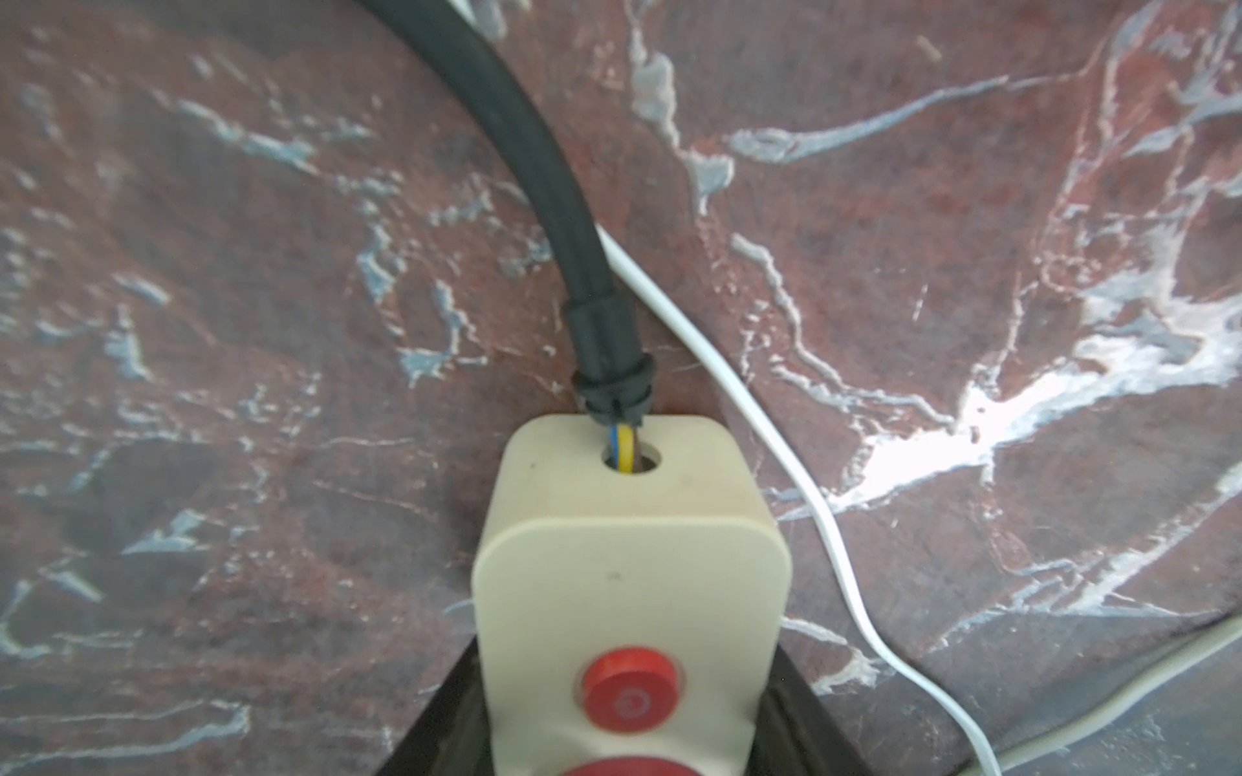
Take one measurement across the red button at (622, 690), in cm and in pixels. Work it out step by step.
True size ≈ 1.5 cm
Edge pixels: (580, 694), (680, 686)
Size in the image = √((680 − 580)² + (694 − 686)²) = 100 px
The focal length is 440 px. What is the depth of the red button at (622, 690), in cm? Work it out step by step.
Distance = focal length × true size ÷ size in the image = 440 × 1.5 ÷ 100 = 6.6 cm
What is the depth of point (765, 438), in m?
0.090
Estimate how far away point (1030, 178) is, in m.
0.076
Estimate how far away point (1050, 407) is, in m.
0.095
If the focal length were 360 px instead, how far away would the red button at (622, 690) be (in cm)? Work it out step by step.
Distance = focal length × true size ÷ size in the image = 360 × 1.5 ÷ 100 = 5.4 cm
